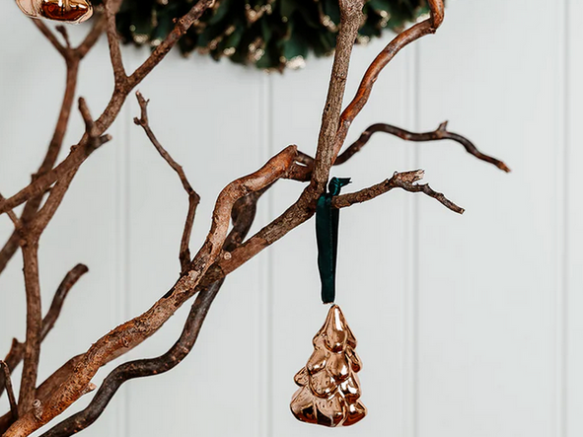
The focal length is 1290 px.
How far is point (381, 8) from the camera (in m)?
0.982
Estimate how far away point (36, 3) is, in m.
0.738
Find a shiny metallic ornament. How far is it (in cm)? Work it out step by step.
Pixel: (329, 378)
Opposite edges: (325, 426), (337, 307)
Apparent size = √((337 − 325)² + (426 − 307)²) = 120 px
Actual size ≈ 6.6 cm
Distance from the camera = focal length × actual size ÷ apparent size = 1290 × 6.6 ÷ 120 = 71.0 cm
